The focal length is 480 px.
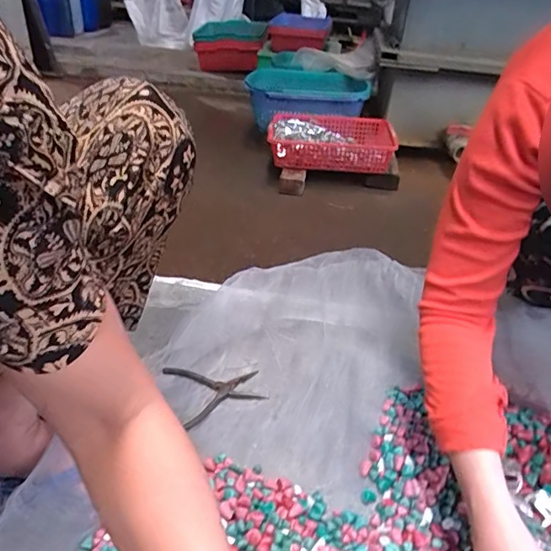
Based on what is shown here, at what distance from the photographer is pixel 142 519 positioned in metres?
0.29

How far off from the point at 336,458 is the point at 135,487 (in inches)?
13.30

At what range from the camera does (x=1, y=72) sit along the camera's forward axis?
0.18 metres

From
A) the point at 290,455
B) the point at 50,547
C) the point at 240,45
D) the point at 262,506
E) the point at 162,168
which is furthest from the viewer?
the point at 240,45

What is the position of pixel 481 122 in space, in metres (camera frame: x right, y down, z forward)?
(0.191, -0.142, 0.448)

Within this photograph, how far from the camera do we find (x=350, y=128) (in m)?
1.62

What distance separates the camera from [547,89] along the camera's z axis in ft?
1.35

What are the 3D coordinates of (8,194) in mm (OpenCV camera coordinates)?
(-107, -33, 195)

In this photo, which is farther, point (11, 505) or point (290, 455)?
point (290, 455)

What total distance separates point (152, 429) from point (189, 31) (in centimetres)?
260.9

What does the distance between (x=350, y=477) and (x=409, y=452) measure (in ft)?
0.24

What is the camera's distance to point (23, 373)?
258 millimetres

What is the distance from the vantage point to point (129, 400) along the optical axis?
0.999 ft

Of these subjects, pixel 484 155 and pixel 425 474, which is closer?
pixel 484 155

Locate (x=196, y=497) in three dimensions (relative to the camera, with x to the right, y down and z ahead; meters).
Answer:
(-0.050, 0.141, 0.307)

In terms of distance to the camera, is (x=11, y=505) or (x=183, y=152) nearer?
(x=183, y=152)

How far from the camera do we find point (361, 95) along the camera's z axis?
1.60 m

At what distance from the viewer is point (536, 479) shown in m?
0.51

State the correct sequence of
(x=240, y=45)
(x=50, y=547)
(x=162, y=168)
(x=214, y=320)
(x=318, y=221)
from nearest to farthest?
(x=162, y=168) → (x=50, y=547) → (x=214, y=320) → (x=318, y=221) → (x=240, y=45)

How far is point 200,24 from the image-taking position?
2.38 meters

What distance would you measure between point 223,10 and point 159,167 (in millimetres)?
2274

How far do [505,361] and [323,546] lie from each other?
31.9 cm

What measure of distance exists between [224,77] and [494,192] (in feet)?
6.90
